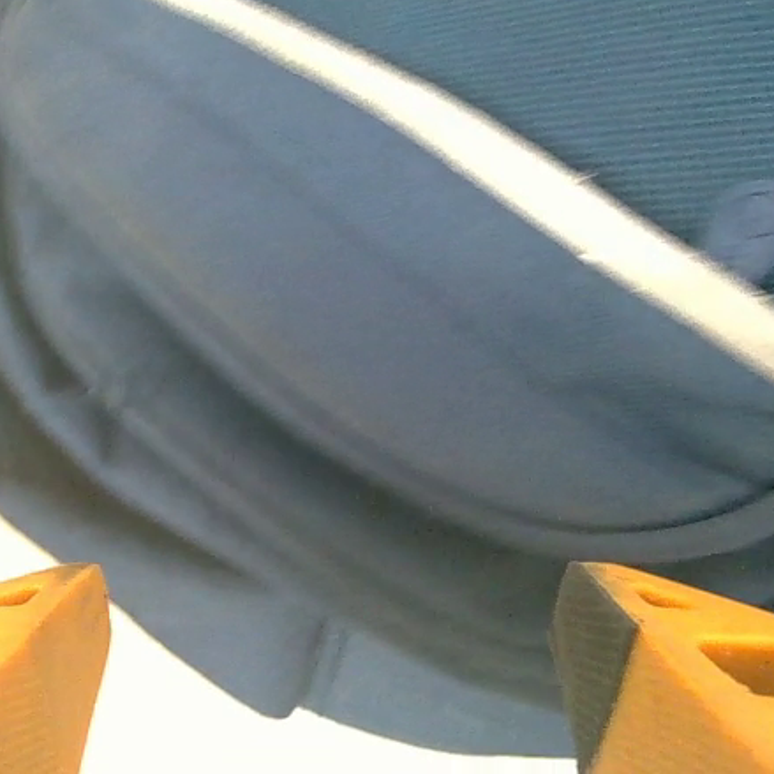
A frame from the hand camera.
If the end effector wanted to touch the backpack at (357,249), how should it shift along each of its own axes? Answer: Right by 0.2 cm, up by 3.2 cm, forward by 5.8 cm
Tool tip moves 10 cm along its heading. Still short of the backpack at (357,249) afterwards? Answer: No
